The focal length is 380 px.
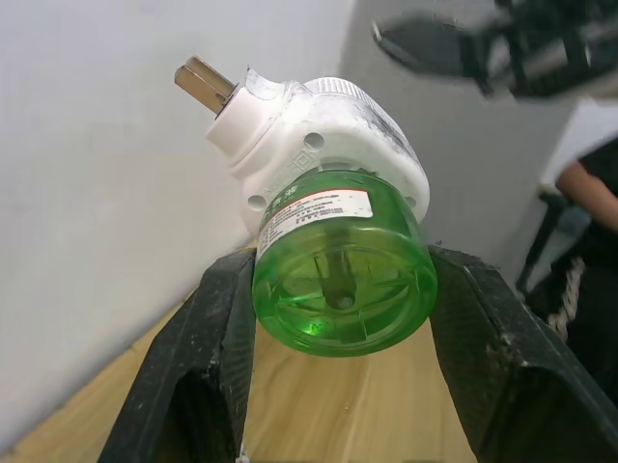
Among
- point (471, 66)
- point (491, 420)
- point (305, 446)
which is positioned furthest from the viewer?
point (305, 446)

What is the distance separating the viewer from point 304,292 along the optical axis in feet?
0.278

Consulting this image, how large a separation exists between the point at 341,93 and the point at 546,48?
0.113 meters

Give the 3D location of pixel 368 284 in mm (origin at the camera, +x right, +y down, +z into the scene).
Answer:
(13, 12, 83)

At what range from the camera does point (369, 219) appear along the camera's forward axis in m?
0.078

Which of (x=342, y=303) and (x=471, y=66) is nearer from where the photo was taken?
(x=342, y=303)

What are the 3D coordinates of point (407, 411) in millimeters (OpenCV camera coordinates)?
(82, 151, 307)

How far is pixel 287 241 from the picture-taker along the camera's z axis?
3.12 inches

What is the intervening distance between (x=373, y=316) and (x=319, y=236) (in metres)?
0.026

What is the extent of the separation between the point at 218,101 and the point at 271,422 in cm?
25.6

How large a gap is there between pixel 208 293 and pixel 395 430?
27.3 cm

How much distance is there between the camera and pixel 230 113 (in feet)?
0.318

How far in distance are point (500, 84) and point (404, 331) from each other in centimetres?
15.1

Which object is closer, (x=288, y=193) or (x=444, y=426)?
(x=288, y=193)

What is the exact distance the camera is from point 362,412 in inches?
11.76

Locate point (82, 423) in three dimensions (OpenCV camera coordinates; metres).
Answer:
(-0.155, 0.137, 0.260)

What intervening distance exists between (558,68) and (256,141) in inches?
5.72

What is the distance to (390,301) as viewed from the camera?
0.282 feet

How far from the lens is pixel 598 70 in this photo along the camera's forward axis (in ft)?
0.520

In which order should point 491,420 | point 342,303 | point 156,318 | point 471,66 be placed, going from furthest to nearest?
point 156,318 > point 471,66 > point 342,303 > point 491,420

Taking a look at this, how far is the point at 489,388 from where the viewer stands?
0.062 m

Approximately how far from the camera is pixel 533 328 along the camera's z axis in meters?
0.062
